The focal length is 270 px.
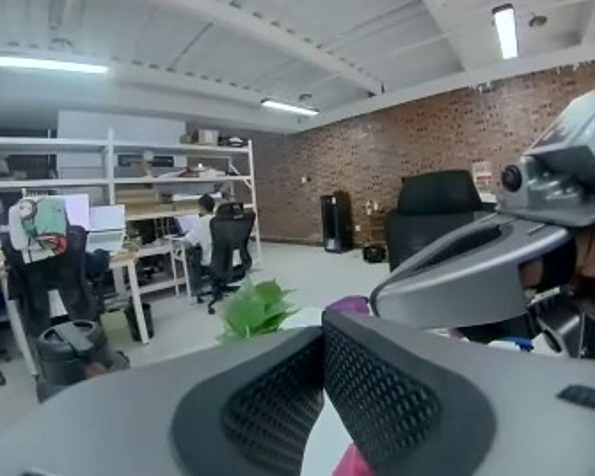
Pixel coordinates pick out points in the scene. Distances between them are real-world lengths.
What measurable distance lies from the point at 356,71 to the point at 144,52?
9.520 ft

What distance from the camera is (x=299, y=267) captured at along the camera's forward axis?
4.132m

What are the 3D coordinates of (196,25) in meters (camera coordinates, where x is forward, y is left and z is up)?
(2.106, 1.090, 2.093)

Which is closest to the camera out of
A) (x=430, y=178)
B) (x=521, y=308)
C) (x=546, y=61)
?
(x=521, y=308)

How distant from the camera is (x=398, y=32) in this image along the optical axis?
8.011ft

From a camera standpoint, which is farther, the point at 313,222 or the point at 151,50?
the point at 313,222

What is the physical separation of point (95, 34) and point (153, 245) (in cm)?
242.9

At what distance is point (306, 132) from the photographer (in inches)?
207.91

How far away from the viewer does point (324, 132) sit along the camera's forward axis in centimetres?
503.8

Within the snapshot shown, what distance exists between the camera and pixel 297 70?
10.978ft

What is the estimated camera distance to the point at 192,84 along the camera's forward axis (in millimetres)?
3206

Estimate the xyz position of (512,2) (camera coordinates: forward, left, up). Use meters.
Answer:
(1.541, -2.199, 2.299)

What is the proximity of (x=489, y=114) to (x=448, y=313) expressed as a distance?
453.3cm

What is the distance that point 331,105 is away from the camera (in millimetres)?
4845

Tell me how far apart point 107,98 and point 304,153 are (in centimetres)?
371.8

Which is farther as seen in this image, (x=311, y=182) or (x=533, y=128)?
(x=311, y=182)

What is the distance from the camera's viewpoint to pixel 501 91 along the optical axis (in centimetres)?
294.1

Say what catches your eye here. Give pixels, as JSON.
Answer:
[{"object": "pink cloth", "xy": [356, 475]}]
